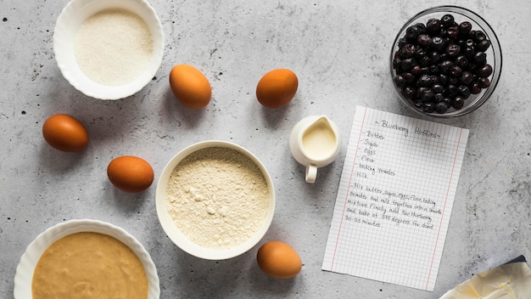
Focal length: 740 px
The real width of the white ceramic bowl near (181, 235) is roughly 14.4 centimetres.
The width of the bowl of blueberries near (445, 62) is 14.0 centimetres.
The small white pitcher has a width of 6.2 centimetres.
